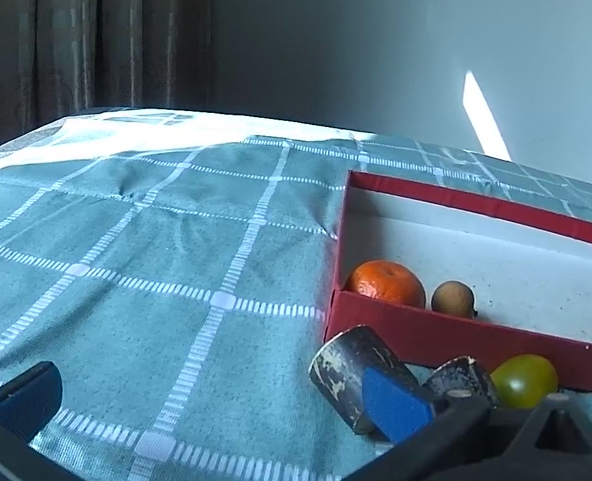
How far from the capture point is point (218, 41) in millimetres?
1262

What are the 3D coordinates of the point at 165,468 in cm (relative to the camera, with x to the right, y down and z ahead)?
(-4.4, 8.2, 14.5)

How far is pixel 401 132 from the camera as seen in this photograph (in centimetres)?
119.6

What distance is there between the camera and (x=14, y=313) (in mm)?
203

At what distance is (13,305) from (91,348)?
0.058m

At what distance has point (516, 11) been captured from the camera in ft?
3.156

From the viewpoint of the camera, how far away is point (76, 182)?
0.364m

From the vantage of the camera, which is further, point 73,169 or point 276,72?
point 276,72

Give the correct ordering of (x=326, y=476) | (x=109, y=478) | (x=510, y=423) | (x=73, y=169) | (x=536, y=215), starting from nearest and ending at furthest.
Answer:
(x=510, y=423), (x=109, y=478), (x=326, y=476), (x=536, y=215), (x=73, y=169)

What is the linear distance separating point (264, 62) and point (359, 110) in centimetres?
30.3

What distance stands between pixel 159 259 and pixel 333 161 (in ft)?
0.901

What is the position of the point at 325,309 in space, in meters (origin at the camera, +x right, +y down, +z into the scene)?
(0.017, 0.037, 0.250)

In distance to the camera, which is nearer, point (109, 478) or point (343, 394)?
point (109, 478)

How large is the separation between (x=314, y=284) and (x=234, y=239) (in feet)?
0.236

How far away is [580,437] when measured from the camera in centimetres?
7.5

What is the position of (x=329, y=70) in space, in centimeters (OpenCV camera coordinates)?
(10.4, -46.4, 119.6)

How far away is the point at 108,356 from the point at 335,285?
0.365ft

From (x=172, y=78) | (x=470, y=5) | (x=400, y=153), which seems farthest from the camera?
(x=172, y=78)

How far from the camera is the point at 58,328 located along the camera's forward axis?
20.0cm

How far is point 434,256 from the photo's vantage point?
326mm

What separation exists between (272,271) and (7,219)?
0.669 ft

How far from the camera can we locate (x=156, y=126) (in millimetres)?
568

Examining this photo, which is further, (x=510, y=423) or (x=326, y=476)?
(x=326, y=476)
